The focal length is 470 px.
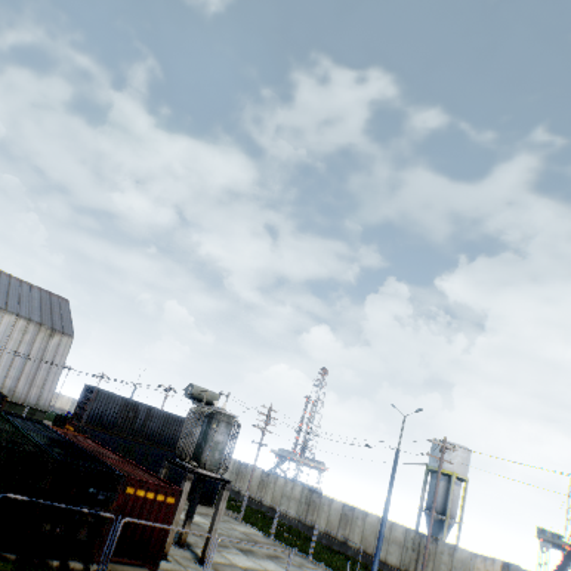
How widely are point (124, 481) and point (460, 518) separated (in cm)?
4766

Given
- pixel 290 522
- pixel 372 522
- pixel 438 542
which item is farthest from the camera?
pixel 290 522

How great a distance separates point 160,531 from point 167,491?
57.1 inches

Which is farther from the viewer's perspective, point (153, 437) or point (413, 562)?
point (153, 437)

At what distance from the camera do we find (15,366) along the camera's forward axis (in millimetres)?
51785

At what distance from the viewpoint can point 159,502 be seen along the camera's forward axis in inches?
691

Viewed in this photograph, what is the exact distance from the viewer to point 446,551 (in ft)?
108

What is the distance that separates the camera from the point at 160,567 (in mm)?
18056

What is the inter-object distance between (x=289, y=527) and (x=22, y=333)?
37.1m

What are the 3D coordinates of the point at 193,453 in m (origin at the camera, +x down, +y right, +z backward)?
(8.00, -4.46, -21.92)

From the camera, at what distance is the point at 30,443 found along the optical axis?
1737 cm

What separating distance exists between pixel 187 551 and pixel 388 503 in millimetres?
11370

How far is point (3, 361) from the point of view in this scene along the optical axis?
51025mm

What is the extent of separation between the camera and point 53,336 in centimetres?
5587

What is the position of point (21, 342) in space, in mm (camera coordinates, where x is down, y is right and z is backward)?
(6921, -31410, -52948)

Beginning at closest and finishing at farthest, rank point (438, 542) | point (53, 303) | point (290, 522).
1. point (438, 542)
2. point (290, 522)
3. point (53, 303)

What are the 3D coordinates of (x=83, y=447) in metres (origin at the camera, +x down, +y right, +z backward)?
(7.54, -9.37, -20.87)

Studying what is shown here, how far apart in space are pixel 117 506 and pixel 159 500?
1645mm

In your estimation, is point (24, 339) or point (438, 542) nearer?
point (438, 542)

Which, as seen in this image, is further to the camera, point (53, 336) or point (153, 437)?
point (53, 336)

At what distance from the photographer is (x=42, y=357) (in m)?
54.2

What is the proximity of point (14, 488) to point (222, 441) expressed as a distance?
9326 millimetres

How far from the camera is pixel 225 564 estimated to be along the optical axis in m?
22.0
